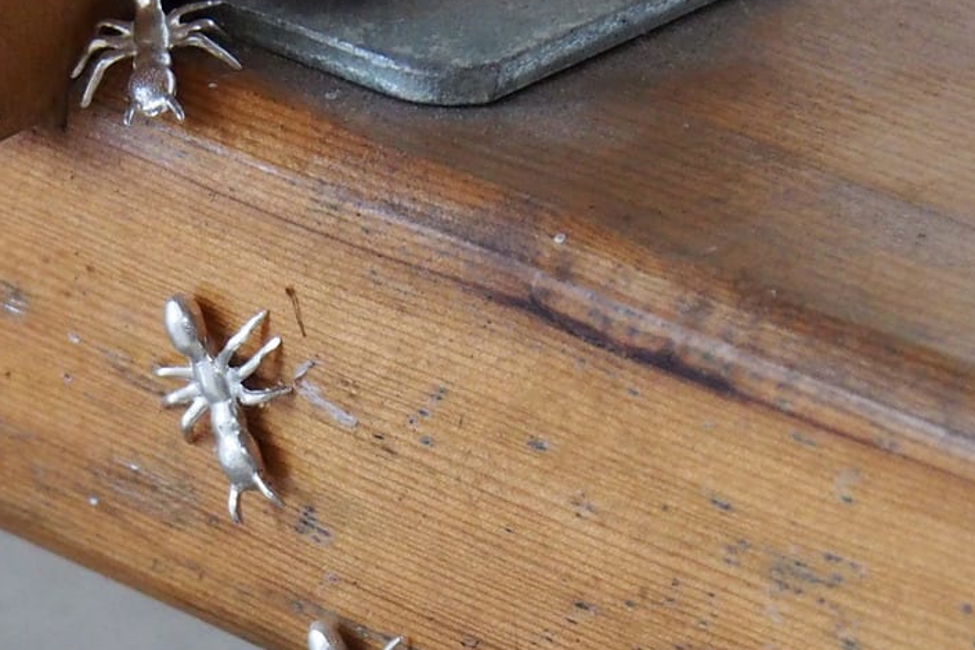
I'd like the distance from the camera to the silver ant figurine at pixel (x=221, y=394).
About 339mm

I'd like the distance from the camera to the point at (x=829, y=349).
About 311mm

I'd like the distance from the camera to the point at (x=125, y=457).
About 351mm

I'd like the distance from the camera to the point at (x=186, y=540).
About 352mm

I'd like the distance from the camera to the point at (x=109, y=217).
About 343mm

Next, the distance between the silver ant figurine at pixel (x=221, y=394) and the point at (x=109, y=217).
About 17mm

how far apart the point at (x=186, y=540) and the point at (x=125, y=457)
About 8mm

